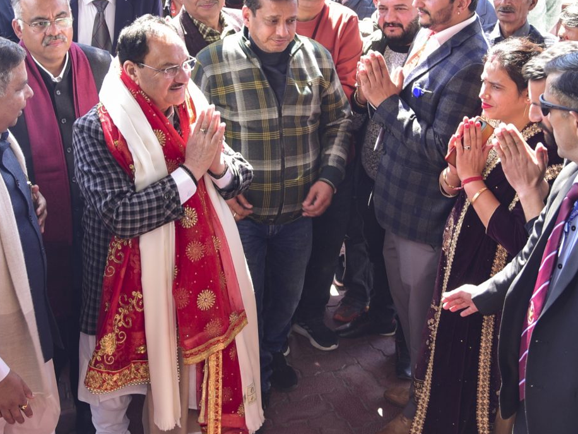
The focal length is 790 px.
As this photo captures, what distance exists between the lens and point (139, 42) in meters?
3.19

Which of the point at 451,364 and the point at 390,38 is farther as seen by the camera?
the point at 390,38

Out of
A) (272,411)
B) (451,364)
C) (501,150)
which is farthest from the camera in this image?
(272,411)

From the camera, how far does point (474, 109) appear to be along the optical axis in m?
3.60

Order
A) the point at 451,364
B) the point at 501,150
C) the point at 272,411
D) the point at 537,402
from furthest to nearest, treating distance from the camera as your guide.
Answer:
the point at 272,411
the point at 451,364
the point at 501,150
the point at 537,402

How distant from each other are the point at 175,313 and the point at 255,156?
105 centimetres

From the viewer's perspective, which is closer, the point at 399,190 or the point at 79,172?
the point at 79,172

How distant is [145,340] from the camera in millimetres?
3293

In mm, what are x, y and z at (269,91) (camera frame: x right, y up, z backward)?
(-94, 627, -3950)

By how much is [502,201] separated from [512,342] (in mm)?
802

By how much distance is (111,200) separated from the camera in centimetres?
311

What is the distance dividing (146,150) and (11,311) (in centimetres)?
79

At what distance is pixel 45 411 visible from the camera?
312 centimetres

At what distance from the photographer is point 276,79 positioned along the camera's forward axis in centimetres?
400

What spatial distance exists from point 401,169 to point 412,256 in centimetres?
43

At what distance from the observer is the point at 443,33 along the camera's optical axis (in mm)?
3727

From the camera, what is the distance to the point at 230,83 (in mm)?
3943

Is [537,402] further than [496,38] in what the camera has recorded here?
No

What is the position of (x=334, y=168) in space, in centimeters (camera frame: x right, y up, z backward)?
(24, 26, -416)

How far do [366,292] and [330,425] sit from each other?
4.10 feet

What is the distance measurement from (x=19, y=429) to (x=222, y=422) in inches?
32.1

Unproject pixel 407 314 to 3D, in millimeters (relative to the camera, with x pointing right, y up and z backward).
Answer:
(616, -506, -4059)

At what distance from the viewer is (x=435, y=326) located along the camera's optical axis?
3488 mm
